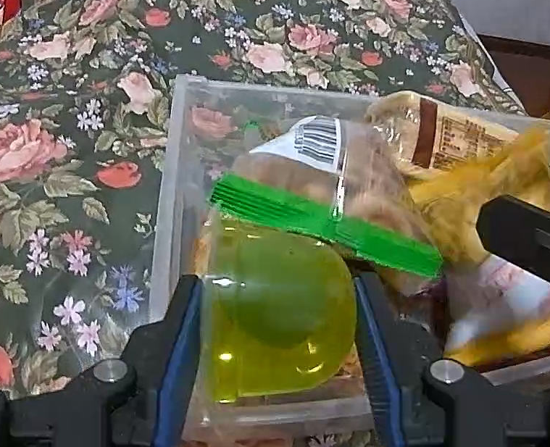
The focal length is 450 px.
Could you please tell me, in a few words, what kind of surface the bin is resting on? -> A dark floral cloth
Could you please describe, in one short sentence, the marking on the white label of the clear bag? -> The white label has a black-and-white striped barcode on it.
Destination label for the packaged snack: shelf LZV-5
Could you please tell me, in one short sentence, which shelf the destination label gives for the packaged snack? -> The label gives shelf LZV-5 for the packaged snack.
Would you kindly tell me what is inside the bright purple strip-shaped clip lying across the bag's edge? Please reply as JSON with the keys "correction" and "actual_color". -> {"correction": "The strip lying across the bag is not purple.", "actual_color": "green"}
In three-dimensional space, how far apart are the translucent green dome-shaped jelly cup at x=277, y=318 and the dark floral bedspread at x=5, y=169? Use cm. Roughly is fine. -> 22
